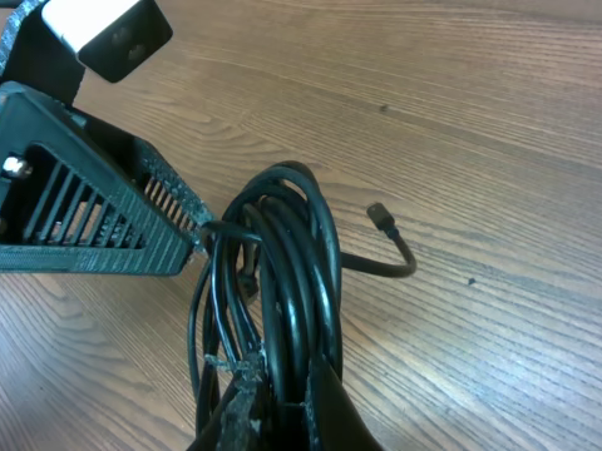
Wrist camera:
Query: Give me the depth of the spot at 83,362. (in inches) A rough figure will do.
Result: 17 inches.
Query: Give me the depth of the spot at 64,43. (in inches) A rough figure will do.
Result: 7 inches.
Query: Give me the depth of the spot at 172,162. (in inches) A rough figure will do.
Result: 21 inches.
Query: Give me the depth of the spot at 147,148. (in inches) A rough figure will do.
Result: 9 inches.
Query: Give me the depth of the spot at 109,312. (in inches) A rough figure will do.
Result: 18 inches.
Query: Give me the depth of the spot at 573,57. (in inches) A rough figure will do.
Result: 15 inches.
